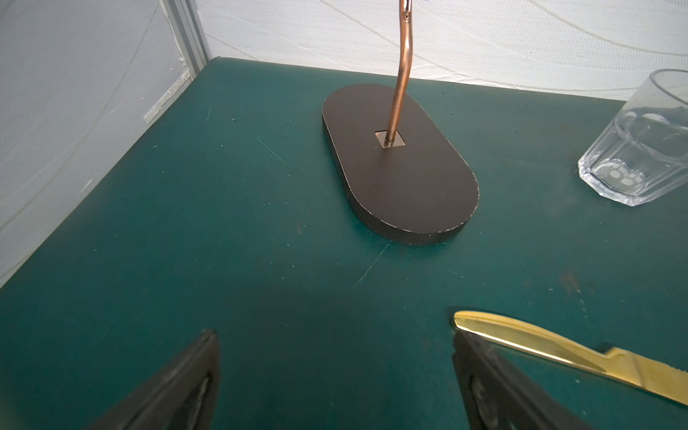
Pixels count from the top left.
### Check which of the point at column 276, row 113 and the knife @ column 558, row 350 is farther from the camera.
the point at column 276, row 113

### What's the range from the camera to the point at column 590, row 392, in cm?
14.3 cm

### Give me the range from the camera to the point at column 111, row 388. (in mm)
137 mm

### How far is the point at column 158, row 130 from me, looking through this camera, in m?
0.275 m

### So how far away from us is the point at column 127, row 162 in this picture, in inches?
9.6 in

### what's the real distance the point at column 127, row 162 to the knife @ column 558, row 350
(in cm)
39.0 cm

